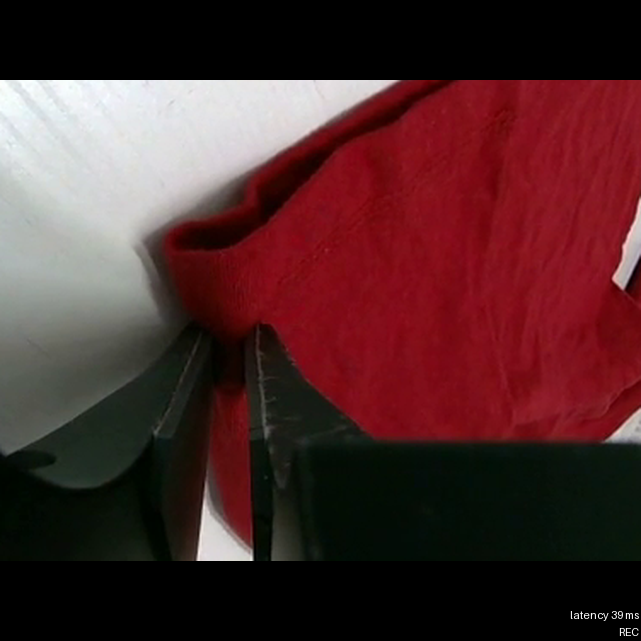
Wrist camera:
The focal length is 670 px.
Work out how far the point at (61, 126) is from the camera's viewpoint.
100 mm
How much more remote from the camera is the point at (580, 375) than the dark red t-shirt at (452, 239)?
209 mm
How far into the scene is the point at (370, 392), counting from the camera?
215 mm
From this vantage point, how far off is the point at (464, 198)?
214 mm
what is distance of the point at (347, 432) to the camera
87 mm
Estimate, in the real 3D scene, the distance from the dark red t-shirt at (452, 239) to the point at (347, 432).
143 mm
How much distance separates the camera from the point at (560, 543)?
34 mm
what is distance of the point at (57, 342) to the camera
118 mm
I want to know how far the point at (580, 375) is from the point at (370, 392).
256 mm
